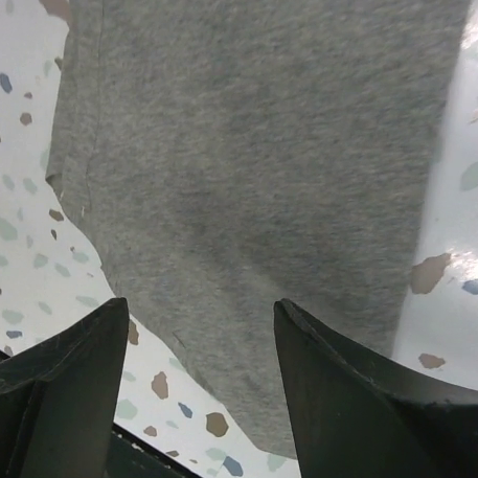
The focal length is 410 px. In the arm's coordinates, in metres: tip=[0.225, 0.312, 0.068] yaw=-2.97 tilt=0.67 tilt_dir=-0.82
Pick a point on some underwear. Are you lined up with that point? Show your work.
Underwear: at (257, 136)
Going straight down, the gripper lands at: (246, 259)
Error right in the picture ≈ 0.004 m
Error up in the picture ≈ 0.057 m
Picture right, in the arm's axes = (cos(yaw), sin(yaw)) = (cos(-2.97), sin(-2.97)) = (-0.985, -0.171)
Picture up, in the arm's axes = (-sin(yaw), cos(yaw)) = (0.171, -0.985)
Move = error right * picture right + error up * picture up = 0.004 * (-0.985, -0.171) + 0.057 * (0.171, -0.985) = (0.006, -0.057) m
New position = tip + move = (0.225, 0.312) + (0.006, -0.057) = (0.231, 0.255) m
Length of the move = sqrt(0.006^2 + (-0.057)^2) = 0.057 m
Lined up (within 0.02 m)? 0.057 >= 0.02, so no
